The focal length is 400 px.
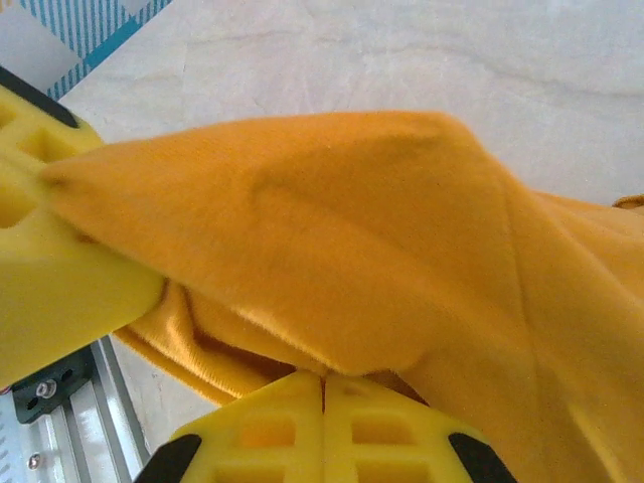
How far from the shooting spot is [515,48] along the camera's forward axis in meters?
0.278

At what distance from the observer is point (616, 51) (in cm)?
25.2

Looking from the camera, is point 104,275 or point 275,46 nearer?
point 104,275

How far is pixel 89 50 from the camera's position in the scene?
1.685 feet

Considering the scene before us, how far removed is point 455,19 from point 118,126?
337mm

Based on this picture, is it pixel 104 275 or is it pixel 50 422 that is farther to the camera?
pixel 50 422

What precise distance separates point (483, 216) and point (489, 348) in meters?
0.028

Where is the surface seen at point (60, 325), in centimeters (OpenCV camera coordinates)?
(-4.2, 1.4, 6.4)

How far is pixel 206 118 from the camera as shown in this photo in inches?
14.44

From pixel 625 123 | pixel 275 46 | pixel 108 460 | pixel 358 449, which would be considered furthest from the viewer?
pixel 275 46

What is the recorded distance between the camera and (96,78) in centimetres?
46.1

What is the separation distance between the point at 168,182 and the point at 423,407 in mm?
59

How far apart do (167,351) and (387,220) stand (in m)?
0.056

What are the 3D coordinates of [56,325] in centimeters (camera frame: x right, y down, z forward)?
(-4.2, 1.3, 6.4)

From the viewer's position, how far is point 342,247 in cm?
7.2

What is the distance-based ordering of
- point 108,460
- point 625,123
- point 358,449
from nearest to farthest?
point 358,449 → point 625,123 → point 108,460

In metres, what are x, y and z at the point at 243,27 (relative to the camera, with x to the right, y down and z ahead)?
(-0.075, -0.219, 0.399)

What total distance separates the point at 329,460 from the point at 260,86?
35.1 cm

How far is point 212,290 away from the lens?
67mm

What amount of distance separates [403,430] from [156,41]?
1.639 ft

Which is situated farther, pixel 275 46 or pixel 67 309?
pixel 275 46

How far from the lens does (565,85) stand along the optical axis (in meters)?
0.256

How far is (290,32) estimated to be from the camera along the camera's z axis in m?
0.370
